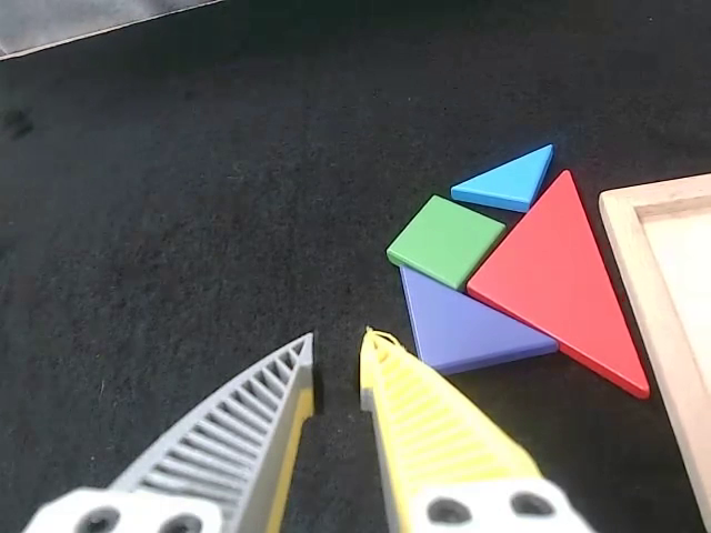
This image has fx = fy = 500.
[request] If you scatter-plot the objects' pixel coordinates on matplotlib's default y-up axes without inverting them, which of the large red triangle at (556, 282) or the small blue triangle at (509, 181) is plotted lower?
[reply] the small blue triangle
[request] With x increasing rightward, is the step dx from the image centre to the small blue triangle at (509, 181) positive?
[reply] yes
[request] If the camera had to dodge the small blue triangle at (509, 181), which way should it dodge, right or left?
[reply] left
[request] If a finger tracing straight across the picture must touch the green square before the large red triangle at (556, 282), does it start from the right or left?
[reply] left
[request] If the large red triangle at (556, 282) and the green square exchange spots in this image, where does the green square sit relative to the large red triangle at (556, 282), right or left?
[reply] right
